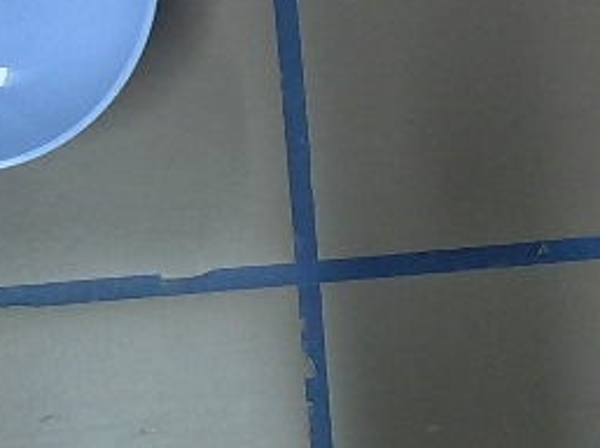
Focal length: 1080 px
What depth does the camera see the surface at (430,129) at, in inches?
18.4 in
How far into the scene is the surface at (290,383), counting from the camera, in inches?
18.6 in
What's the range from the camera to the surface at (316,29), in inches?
18.3 in
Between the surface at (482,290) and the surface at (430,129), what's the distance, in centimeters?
7.3 cm
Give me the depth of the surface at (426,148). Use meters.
0.468 m
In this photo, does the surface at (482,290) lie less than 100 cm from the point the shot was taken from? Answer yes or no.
yes
